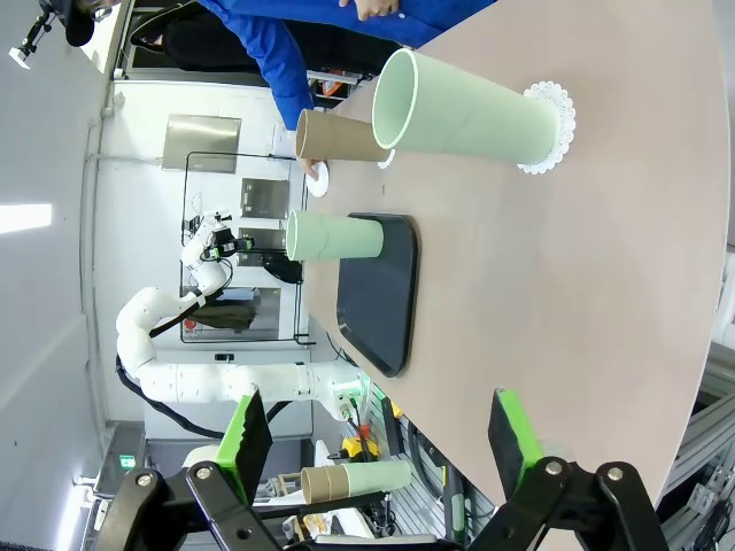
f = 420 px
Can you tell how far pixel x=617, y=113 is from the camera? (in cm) 28.4
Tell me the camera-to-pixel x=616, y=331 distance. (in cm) 29.6
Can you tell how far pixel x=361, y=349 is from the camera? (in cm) 79.1
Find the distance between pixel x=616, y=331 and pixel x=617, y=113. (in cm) 18.1
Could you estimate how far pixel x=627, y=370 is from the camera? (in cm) 28.2
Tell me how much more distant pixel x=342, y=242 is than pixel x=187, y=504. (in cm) 60.4
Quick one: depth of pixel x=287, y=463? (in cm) 520.4
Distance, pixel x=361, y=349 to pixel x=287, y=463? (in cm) 506.8
